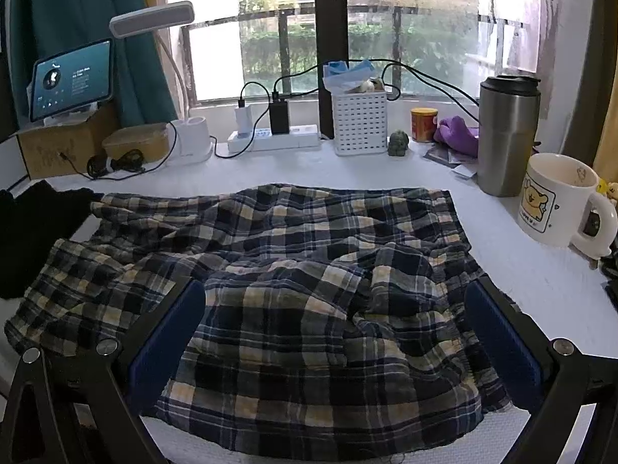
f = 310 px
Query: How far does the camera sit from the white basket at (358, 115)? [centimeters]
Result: The white basket at (358, 115) sits about 53.0 cm away.
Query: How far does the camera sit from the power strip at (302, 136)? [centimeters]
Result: The power strip at (302, 136) sits about 61.2 cm away.
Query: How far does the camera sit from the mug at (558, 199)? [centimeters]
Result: The mug at (558, 199) sits about 27.3 cm away.
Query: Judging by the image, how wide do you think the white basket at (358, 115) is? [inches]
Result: 3.7 in
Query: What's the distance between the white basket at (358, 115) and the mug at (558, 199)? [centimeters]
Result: Approximately 35.4 cm.
